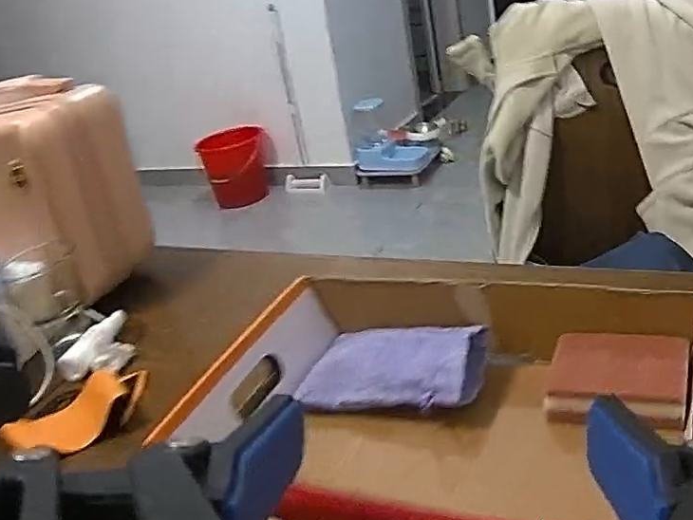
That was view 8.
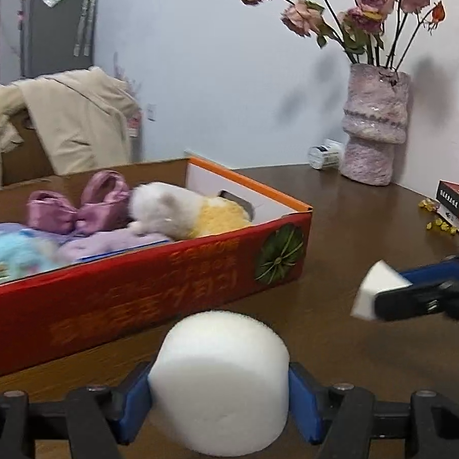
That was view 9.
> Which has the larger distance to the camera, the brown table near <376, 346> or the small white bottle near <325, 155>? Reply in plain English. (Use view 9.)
Of the brown table near <376, 346> and the small white bottle near <325, 155>, the camera is farther from the small white bottle.
